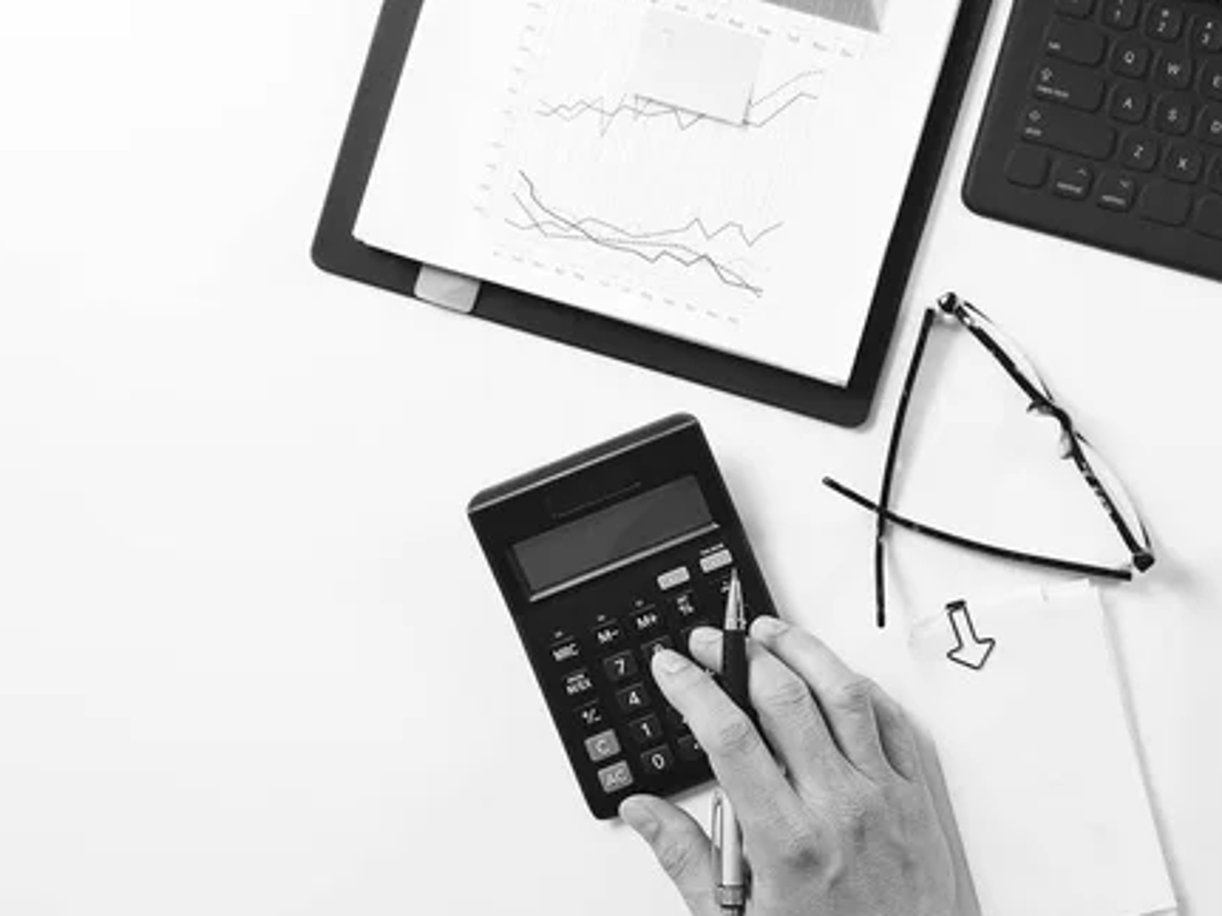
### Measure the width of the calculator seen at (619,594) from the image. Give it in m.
0.106

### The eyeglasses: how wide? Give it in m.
0.123

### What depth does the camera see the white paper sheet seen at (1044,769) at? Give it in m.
0.926

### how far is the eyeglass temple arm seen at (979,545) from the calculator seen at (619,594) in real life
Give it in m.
0.144

